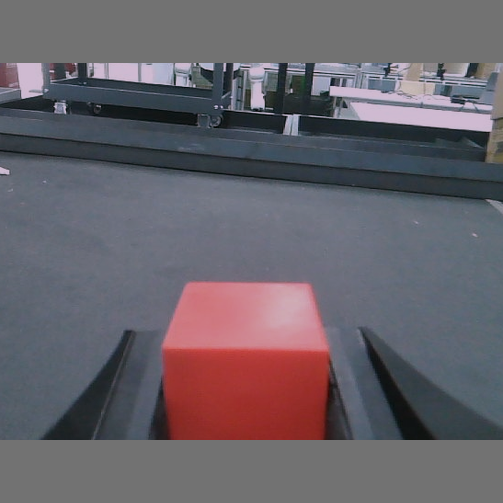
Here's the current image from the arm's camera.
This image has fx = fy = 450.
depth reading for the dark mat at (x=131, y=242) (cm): 65.9
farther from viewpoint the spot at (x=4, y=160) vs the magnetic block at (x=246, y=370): spot at (x=4, y=160)
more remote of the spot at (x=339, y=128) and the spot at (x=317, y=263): spot at (x=339, y=128)
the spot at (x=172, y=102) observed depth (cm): 156.8
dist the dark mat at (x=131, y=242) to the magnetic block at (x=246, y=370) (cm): 59.5
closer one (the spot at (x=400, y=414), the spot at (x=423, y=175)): spot at (x=400, y=414)
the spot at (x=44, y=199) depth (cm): 77.5
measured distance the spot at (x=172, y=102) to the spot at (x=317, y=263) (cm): 112.7
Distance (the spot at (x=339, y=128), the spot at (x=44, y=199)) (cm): 121.0
